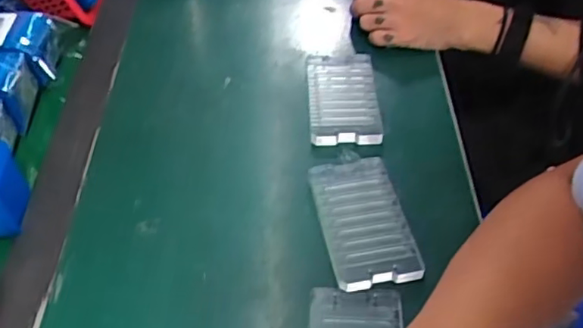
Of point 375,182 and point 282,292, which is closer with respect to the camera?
point 282,292

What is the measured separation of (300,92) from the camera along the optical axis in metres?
0.64

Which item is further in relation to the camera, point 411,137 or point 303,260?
point 411,137

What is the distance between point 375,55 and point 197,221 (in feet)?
0.94

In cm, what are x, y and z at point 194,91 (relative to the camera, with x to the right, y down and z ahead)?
(-10.1, -7.5, 62.6)

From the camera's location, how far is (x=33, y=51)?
0.60 m

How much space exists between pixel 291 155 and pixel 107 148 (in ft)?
0.58

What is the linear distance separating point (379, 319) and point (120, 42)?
0.46 metres

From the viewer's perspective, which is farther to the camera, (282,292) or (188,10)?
(188,10)

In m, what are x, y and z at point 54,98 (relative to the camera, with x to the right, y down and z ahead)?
(-0.255, -0.071, 0.650)

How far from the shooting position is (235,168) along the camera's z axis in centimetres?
56.3

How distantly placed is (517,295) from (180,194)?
0.30 metres

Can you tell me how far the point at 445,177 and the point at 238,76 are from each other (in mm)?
238

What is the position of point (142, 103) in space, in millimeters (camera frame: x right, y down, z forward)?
(-152, -62, 617)

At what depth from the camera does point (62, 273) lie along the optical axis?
0.48m

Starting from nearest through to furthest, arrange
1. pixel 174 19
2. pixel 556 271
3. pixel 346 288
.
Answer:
pixel 556 271 < pixel 346 288 < pixel 174 19

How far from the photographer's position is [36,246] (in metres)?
0.49

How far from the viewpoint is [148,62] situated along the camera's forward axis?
2.187ft

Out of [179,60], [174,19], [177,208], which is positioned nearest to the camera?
[177,208]

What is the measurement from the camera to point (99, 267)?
48.5 centimetres

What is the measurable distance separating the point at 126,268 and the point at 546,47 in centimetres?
47.7

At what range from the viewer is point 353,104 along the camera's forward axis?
1.973 feet

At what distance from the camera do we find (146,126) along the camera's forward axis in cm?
60.0
